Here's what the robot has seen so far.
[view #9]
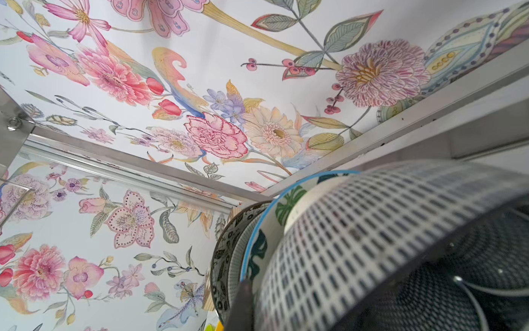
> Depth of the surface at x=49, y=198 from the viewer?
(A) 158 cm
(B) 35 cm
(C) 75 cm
(C) 75 cm
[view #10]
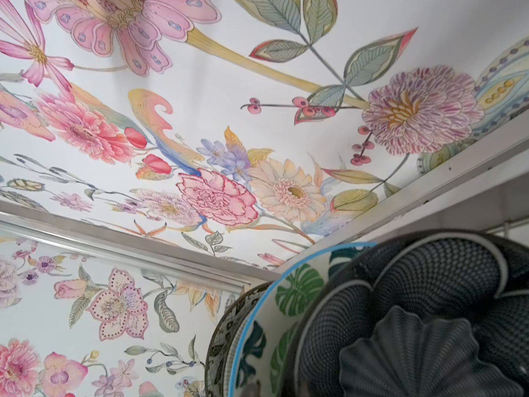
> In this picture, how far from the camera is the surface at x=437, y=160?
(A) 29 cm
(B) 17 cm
(A) 29 cm
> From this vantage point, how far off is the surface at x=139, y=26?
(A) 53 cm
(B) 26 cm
(B) 26 cm
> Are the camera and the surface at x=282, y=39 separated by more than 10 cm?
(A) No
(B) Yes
(B) Yes
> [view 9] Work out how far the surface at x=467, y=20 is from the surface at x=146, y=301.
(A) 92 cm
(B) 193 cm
(A) 92 cm
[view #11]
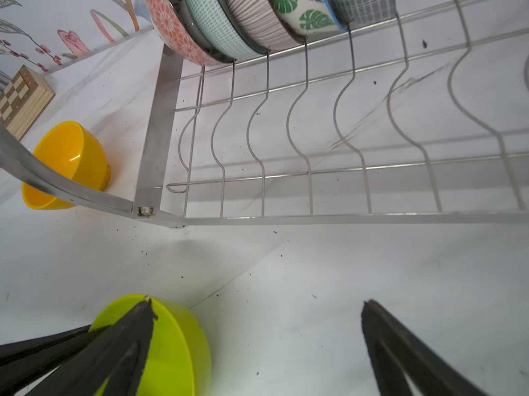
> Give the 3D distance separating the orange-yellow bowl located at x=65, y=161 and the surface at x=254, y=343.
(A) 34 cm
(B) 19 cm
(A) 34 cm
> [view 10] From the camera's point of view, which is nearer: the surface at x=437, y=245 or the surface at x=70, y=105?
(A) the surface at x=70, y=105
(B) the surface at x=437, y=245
(B) the surface at x=437, y=245
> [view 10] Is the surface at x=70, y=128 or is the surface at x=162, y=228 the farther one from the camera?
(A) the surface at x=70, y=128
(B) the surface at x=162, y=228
(B) the surface at x=162, y=228
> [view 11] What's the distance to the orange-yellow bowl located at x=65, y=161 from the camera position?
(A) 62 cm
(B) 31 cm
(B) 31 cm
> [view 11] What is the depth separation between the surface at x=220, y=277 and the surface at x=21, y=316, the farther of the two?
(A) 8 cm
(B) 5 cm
(A) 8 cm
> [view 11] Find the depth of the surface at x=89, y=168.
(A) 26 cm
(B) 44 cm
(A) 26 cm
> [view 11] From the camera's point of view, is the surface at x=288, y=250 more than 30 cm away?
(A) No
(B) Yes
(A) No
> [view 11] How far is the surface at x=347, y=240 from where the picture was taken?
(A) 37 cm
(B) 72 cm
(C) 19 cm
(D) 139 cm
(C) 19 cm
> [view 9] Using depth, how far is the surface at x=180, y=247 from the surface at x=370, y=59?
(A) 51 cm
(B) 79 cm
(B) 79 cm
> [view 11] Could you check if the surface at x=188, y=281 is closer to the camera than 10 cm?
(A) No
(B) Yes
(A) No
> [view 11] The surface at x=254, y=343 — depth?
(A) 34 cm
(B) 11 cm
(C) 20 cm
(C) 20 cm
